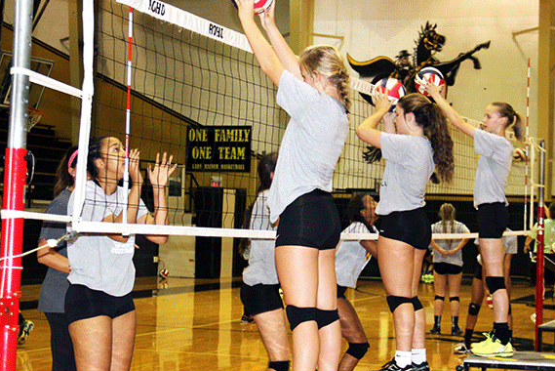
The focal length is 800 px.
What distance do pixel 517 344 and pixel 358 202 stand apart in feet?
14.3

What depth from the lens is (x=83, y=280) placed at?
370 cm

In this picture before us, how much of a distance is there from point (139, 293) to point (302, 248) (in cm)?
1180

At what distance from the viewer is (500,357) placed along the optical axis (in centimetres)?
539

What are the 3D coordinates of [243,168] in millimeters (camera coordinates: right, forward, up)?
(-610, 14484, 303)

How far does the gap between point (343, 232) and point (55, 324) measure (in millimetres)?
2144

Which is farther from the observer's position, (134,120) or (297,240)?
(134,120)

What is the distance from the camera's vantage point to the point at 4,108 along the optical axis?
17169mm

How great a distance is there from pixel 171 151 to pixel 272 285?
41.6ft

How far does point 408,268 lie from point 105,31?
13.6 m

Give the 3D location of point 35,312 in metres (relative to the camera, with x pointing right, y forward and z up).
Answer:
(-3.46, 11.58, -1.83)

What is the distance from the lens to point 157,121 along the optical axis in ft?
61.8

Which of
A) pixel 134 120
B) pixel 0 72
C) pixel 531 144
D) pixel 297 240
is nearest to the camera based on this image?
pixel 297 240

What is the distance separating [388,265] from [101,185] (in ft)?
5.43

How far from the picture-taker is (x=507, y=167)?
217 inches

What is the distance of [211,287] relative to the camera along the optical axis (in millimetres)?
16183

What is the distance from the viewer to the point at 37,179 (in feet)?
52.4

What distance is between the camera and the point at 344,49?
18.0 m

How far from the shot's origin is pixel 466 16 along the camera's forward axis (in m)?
17.7

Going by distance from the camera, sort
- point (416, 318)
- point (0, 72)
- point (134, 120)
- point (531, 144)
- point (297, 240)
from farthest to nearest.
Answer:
point (134, 120) > point (0, 72) > point (531, 144) > point (416, 318) > point (297, 240)

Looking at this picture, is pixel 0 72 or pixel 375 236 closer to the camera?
pixel 375 236

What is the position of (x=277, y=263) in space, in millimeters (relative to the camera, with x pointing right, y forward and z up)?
(0, 3312, -321)

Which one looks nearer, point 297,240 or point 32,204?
point 297,240
